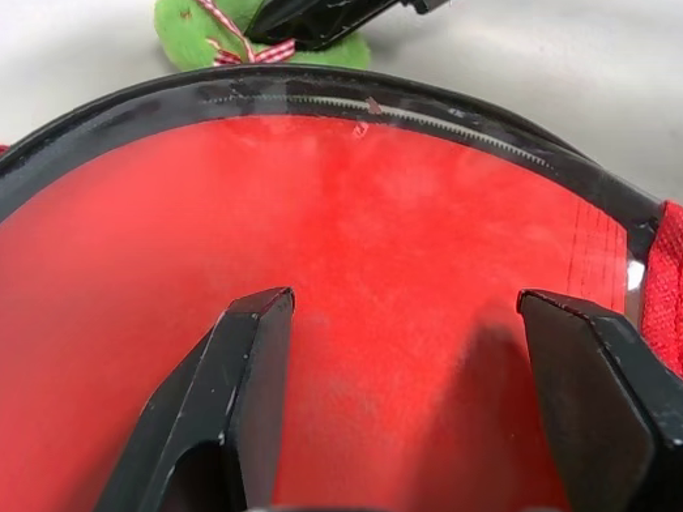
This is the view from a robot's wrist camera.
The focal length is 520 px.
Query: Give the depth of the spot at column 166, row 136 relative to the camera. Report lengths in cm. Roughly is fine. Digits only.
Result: 16
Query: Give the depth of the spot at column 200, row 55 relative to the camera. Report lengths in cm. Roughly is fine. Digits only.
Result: 20
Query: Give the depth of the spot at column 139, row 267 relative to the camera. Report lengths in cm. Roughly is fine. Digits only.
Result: 12
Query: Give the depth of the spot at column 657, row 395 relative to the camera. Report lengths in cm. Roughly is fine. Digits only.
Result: 6
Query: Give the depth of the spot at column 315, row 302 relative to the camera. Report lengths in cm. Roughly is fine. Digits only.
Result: 12
